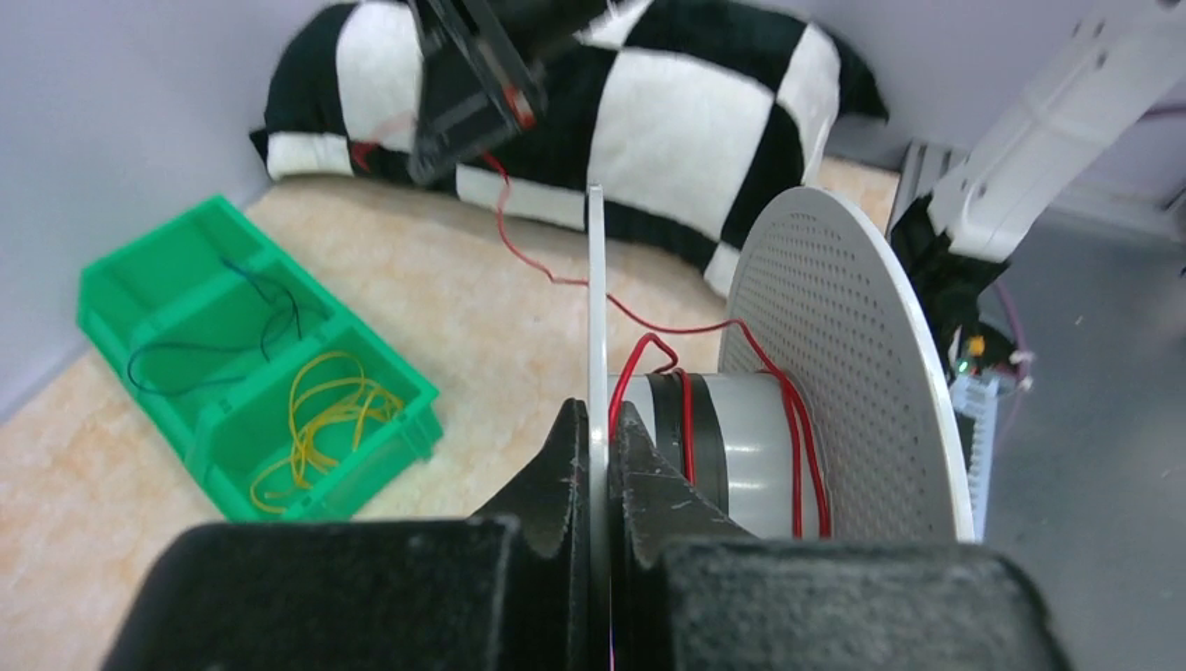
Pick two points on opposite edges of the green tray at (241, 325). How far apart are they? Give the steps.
Physical span ~ 18.5 cm
Edges: (163, 434), (338, 301)
Apparent span = sqrt((338 - 163)**2 + (434 - 301)**2) = 220 px
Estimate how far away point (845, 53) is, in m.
0.694
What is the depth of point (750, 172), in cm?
54.7
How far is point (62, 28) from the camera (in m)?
0.538
